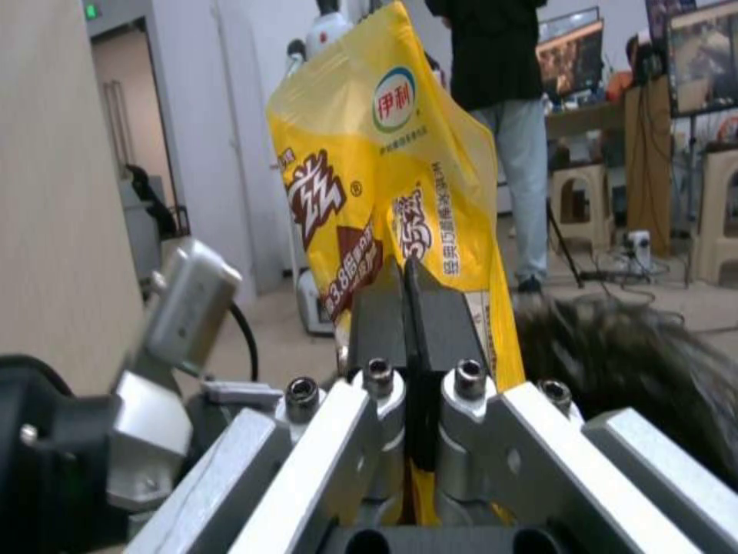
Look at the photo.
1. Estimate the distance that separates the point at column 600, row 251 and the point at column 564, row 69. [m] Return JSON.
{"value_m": 1.0}
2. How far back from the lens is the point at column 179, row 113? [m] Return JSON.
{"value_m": 2.3}
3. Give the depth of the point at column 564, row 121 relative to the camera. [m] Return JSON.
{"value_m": 2.5}
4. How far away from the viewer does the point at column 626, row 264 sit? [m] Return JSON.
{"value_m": 1.8}
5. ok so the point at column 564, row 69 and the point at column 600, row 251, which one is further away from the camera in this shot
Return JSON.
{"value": "point at column 564, row 69"}
